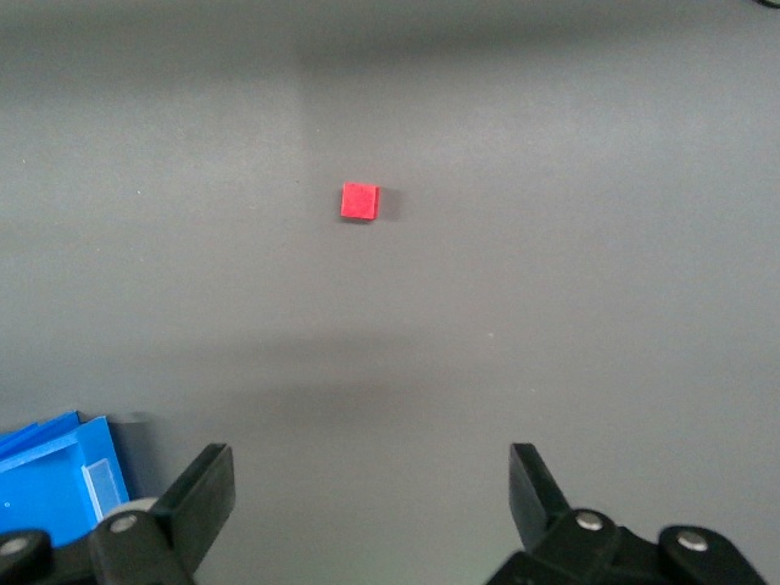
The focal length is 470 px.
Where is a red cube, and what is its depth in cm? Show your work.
Position in the image: (358, 198)
Edges: (343, 200), (378, 203)
Span in the image = √((378 − 343)² + (203 − 200)²) = 35 px
True span ≈ 4.0 cm
Depth = focal length × true span ÷ span in the image = 470 × 4.0 ÷ 35 = 53.7 cm
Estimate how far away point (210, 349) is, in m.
0.596
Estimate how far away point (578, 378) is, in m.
0.566
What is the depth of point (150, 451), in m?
0.635
